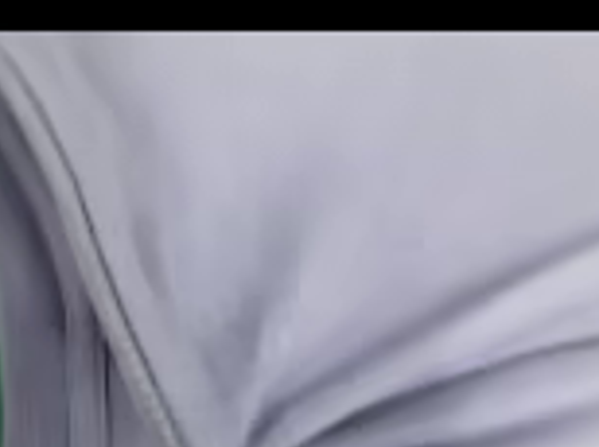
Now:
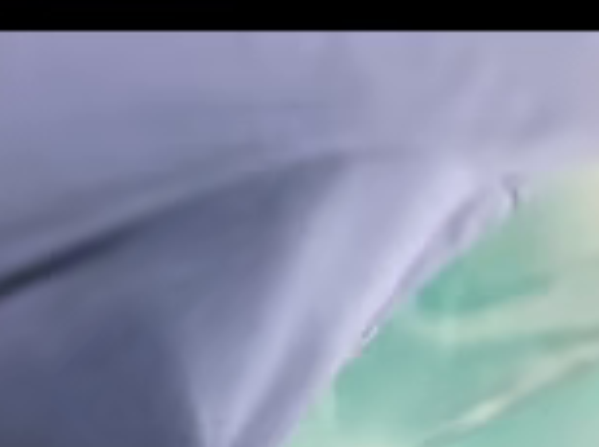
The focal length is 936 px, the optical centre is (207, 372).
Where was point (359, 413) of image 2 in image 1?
out of view
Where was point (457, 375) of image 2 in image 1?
out of view
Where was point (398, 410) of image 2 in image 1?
out of view
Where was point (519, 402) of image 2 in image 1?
out of view
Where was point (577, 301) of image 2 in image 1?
out of view
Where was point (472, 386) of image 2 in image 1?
out of view
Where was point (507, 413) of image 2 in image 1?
out of view
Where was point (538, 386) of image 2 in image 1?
out of view
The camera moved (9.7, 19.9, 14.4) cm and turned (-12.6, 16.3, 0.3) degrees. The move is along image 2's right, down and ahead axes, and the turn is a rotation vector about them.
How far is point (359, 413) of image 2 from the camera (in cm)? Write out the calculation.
In image 1: out of view, so can't triangulate
Depth ≈ 39.2 cm
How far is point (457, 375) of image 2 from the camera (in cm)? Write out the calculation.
In image 1: out of view, so can't triangulate
Depth ≈ 41.8 cm
